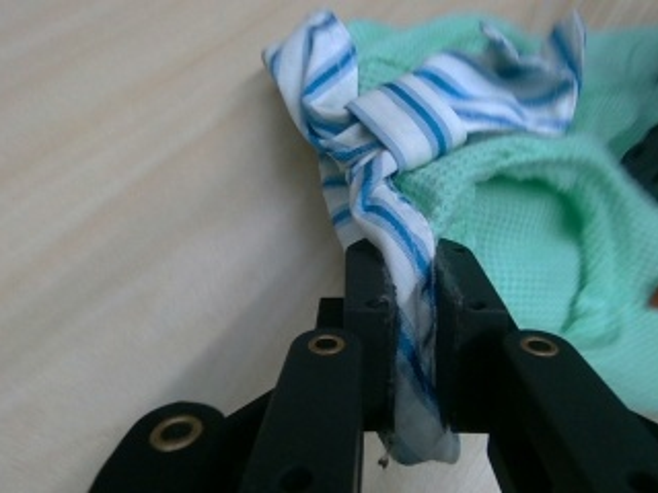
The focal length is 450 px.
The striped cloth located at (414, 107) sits 10.4 cm from the camera.
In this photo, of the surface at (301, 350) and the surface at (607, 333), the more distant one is the surface at (607, 333).
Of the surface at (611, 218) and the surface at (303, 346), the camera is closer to the surface at (303, 346).
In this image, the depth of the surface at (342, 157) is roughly 11.0 cm.
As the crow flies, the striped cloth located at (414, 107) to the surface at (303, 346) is 6.3 cm.
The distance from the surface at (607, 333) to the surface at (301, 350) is 8.9 cm.
